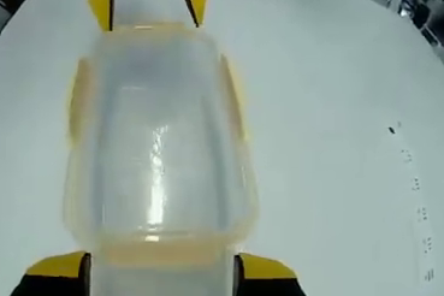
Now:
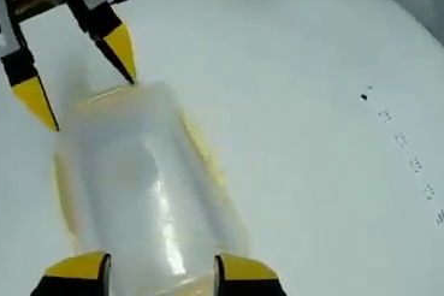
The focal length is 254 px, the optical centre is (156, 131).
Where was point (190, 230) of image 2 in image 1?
[194, 177]
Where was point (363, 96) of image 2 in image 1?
[391, 130]
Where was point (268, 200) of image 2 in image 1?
[280, 177]
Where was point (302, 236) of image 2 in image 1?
[302, 226]
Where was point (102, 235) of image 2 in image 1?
[103, 148]
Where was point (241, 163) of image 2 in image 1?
[263, 133]
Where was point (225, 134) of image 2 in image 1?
[255, 102]
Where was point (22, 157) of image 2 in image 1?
[47, 61]
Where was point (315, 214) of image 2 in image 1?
[320, 211]
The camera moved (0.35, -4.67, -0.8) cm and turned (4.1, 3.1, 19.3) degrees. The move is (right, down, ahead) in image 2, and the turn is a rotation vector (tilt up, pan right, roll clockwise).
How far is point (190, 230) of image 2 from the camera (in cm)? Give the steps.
Same point in image 1: (194, 177)
Lens distortion: too large to triangulate
Depth ≈ 21.7 cm
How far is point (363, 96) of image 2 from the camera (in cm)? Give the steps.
Same point in image 1: (391, 130)
Lens distortion: too large to triangulate
Depth ≈ 27.2 cm
